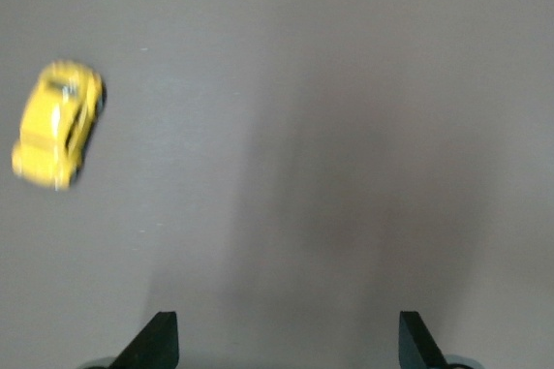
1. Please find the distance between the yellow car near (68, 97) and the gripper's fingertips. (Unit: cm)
About 28.9 centimeters.
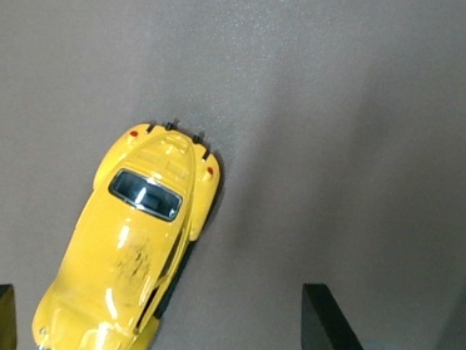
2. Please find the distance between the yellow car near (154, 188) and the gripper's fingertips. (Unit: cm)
About 3.6 centimeters.
